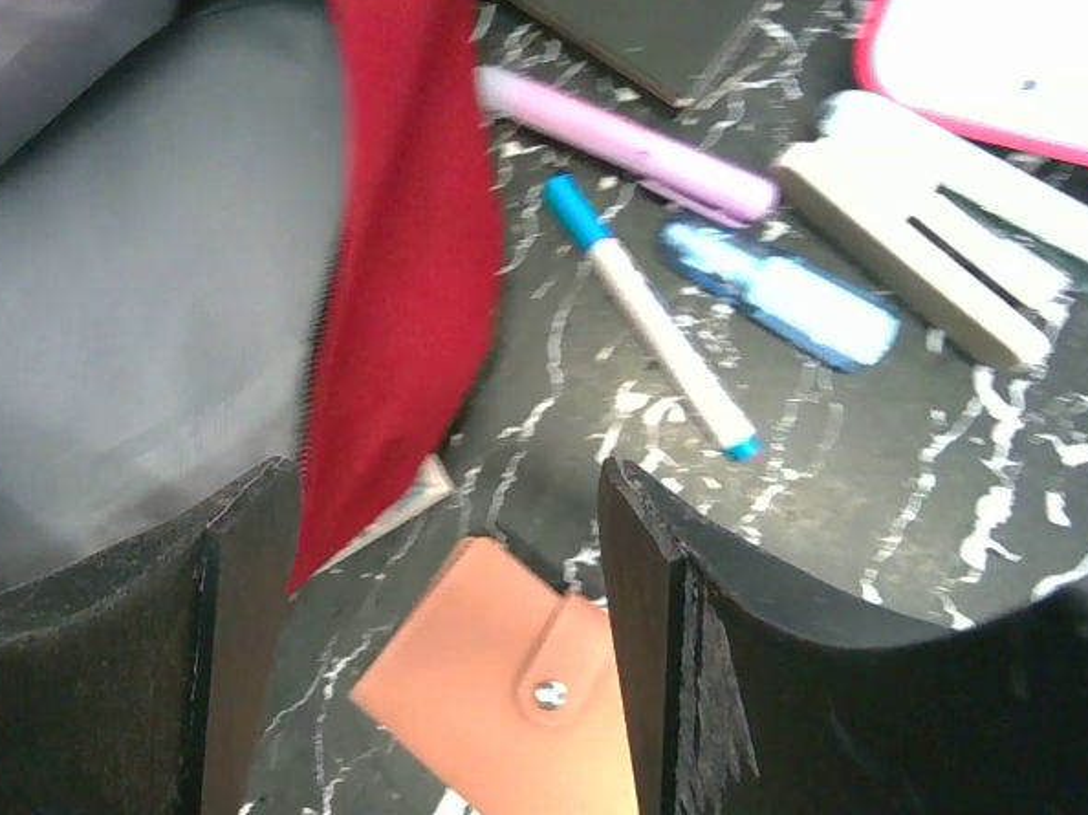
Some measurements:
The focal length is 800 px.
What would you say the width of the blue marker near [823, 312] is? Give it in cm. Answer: Approx. 2.5 cm.
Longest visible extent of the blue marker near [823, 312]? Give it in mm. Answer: Approx. 86 mm.
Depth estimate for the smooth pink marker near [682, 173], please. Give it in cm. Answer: Approx. 27.7 cm.
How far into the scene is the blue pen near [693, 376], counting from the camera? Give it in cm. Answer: Approx. 28.2 cm.
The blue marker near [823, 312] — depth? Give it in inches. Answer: Approx. 10.7 in.
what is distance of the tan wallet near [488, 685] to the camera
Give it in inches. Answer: Approx. 10.7 in.
